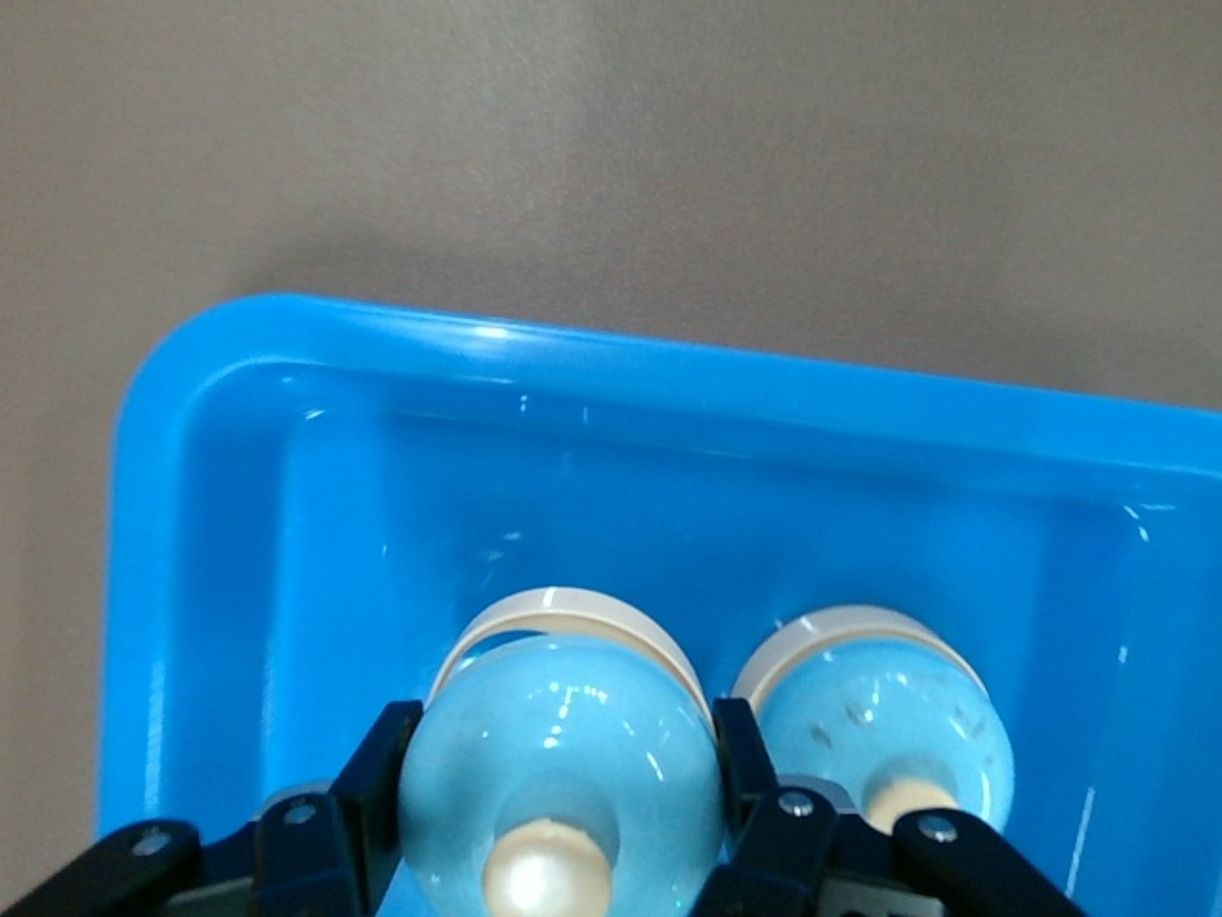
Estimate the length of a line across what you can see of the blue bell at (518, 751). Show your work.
Real size ≈ 5.3 cm
Opposite edges: (407, 751), (716, 751)
Size in pixels = 716 - 407 = 309 px
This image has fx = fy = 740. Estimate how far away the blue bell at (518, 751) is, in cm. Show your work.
Distance = focal length · real size / size in pixels = 740 · 5.3 / 309 = 12.7 cm
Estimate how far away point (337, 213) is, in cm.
17.7
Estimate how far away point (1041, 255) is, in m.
0.180
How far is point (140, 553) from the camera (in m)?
0.156
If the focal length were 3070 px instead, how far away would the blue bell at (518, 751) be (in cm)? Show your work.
Distance = focal length · real size / size in pixels = 3070 · 5.3 / 309 = 52.7 cm
